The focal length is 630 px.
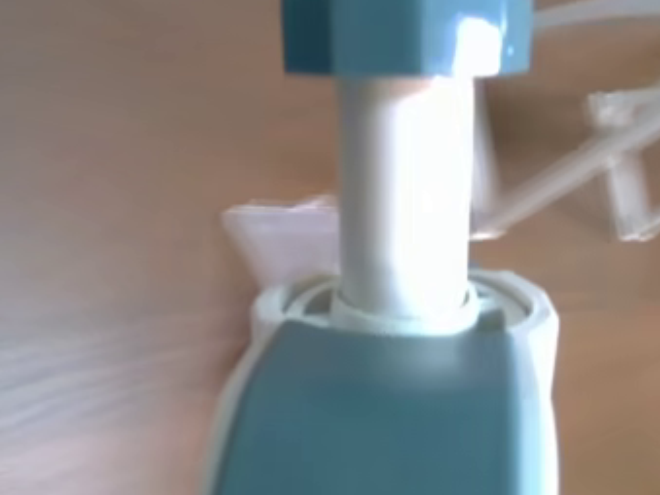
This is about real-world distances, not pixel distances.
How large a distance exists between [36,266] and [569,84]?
2.306ft

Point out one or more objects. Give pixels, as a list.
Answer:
- plunger button (405, 14)

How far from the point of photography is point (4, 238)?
0.297 metres

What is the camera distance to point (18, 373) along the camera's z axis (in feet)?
0.938

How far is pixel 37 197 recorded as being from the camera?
312 millimetres

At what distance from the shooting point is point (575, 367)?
0.629 m

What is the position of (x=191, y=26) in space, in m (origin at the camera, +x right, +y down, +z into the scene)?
(-0.085, -0.138, 0.401)

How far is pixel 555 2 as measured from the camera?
2.517 ft

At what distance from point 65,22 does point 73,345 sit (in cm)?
17.0

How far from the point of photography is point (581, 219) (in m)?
0.730

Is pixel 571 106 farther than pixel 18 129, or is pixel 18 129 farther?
pixel 571 106

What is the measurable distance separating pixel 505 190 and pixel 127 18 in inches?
15.20

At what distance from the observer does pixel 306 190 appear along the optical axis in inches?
17.14

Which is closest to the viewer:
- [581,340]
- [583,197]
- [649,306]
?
[581,340]

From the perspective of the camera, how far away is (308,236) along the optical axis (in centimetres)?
42.4

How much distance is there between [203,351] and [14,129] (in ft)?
0.473

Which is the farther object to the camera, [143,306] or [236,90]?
[236,90]

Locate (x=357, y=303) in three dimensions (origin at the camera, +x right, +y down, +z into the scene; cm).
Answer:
(0.3, 0.6, 7.0)
